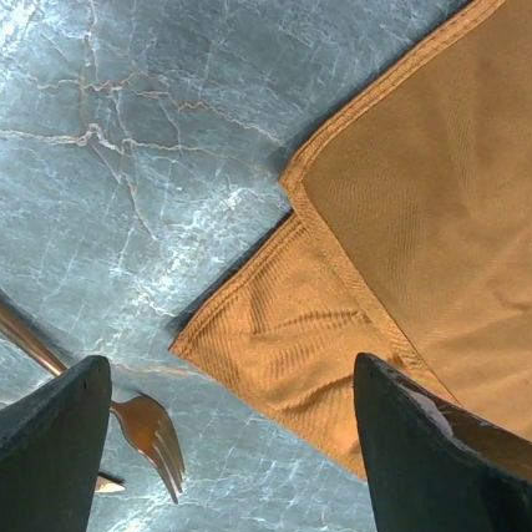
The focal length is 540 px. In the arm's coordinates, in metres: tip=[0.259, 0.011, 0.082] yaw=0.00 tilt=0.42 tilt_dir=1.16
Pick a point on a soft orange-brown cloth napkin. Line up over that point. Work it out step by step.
Soft orange-brown cloth napkin: pixel (512, 248)
Where the gripper would land: (197, 259)
Gap right in the picture ≈ 0.140 m
Gap up in the picture ≈ -0.006 m, ignoring height (the point only appears above the landing spot because of the viewpoint)
Picture right, in the arm's axes = (cos(yaw), sin(yaw)) = (cos(0.00), sin(0.00)) = (1.000, 0.000)
Picture up, in the arm's axes = (-sin(yaw), cos(yaw)) = (0.000, 1.000)
Move = gap right × picture right + gap up × picture up = 0.140 × (1.000, 0.000) + (-0.006) × (0.000, 1.000) = (0.140, -0.006) m
Goal = tip + move = (0.259, 0.011) + (0.140, -0.006) = (0.399, 0.005) m
Distance to move = √(0.140² + (-0.006)²) = 0.140 m
Lined up already (within 0.02 m)? 0.140 ≥ 0.02, so no
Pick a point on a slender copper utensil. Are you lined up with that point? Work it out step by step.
Slender copper utensil: pixel (141, 416)
Where the gripper would land: (197, 259)
Gap right in the picture ≈ -0.029 m
Gap up in the picture ≈ -0.070 m
Picture right, in the arm's axes = (cos(yaw), sin(yaw)) = (cos(0.00), sin(0.00)) = (1.000, 0.000)
Picture up, in the arm's axes = (-sin(yaw), cos(yaw)) = (0.000, 1.000)
Move = gap right × picture right + gap up × picture up = -0.029 × (1.000, 0.000) + (-0.070) × (0.000, 1.000) = (-0.029, -0.070) m
Goal = tip + move = (0.259, 0.011) + (-0.029, -0.070) = (0.230, -0.059) m
Distance to move = √((-0.029)² + (-0.070)²) = 0.076 m
Lined up (within 0.02 m)? 0.076 ≥ 0.02, so no
